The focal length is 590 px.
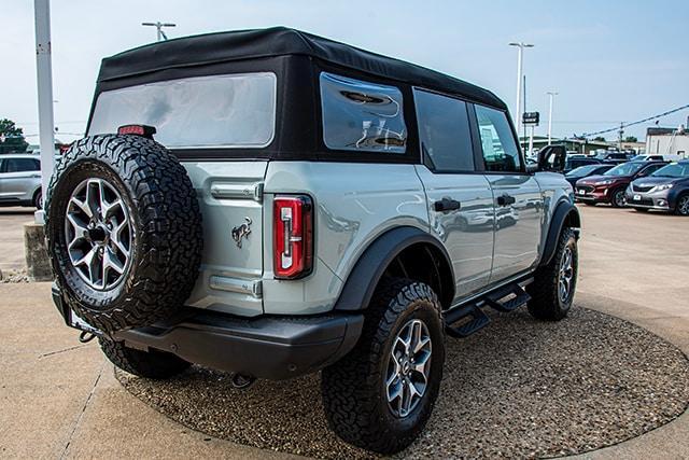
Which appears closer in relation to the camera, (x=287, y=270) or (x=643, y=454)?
(x=287, y=270)

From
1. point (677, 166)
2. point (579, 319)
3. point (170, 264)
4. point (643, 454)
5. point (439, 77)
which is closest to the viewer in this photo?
point (170, 264)

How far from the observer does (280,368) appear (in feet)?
8.07

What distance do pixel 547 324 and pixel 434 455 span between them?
274 cm

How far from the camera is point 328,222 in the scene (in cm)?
254

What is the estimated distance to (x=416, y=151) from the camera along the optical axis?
11.0 ft

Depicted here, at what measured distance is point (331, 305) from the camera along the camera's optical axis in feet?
8.56

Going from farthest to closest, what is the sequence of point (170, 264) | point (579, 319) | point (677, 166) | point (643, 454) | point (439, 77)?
point (677, 166) → point (579, 319) → point (439, 77) → point (643, 454) → point (170, 264)

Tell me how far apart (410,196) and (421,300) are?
0.54 m

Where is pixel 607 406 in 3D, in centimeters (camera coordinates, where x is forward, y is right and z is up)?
(352, 157, -105)

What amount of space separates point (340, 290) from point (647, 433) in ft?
6.39

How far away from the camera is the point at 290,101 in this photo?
262 cm

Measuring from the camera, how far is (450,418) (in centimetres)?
334

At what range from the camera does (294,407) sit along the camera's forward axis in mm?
3447

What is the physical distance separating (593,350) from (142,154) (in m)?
3.68

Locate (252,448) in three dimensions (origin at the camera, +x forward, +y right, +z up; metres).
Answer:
(2.98, -0.47, -1.10)

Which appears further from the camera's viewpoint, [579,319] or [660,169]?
[660,169]

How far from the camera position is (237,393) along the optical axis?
3.63m

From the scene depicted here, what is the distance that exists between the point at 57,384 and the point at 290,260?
2285 millimetres

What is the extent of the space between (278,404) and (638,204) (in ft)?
52.3

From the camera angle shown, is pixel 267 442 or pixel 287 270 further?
pixel 267 442

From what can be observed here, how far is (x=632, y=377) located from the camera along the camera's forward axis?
399cm

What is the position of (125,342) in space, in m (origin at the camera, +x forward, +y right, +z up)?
(2.90, -1.08, -0.55)
